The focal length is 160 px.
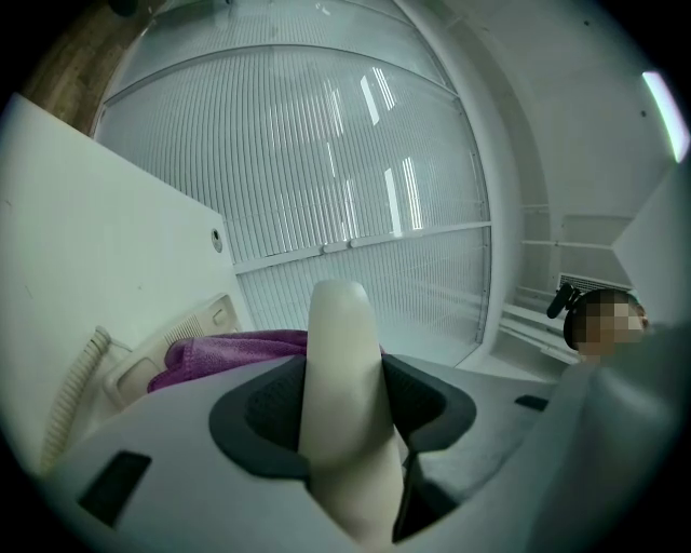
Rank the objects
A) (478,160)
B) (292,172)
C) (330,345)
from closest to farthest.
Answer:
(330,345) → (292,172) → (478,160)

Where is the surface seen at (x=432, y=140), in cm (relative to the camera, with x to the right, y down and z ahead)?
(50.5, -79.2, 72.9)

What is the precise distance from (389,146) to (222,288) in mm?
868

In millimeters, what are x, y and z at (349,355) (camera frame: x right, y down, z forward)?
(2, 54, 103)

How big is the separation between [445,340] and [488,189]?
4.008 ft

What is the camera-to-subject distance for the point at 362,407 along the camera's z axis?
85 mm

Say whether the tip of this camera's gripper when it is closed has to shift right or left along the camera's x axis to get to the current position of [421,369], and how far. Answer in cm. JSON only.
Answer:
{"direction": "right", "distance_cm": 3.5}

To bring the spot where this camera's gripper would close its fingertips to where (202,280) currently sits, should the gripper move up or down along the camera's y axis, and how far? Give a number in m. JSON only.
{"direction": "up", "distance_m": 0.045}

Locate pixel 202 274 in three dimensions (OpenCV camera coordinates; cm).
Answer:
(-29.5, -0.3, 27.4)

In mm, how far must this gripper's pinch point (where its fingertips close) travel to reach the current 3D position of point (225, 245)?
522

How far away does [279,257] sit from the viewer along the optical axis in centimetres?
53.1

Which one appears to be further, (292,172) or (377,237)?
(377,237)

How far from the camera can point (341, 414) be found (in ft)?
0.267

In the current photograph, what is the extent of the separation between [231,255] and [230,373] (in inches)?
21.15

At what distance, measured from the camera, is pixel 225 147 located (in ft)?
1.343

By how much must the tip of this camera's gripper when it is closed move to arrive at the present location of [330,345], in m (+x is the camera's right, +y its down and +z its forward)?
(-0.018, -0.006, -0.003)

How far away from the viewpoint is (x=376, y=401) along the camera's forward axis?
0.091 meters

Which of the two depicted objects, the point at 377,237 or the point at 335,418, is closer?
the point at 335,418

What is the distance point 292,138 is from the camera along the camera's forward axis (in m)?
0.490

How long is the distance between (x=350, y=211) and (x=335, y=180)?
0.432ft

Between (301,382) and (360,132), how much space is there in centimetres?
85.2

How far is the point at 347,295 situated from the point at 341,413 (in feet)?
0.271

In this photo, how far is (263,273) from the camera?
0.546 m

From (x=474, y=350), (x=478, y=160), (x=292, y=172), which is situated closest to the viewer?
(x=292, y=172)

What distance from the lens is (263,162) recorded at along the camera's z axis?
475 millimetres

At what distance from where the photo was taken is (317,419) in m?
0.080

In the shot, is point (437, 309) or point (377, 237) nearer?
point (377, 237)
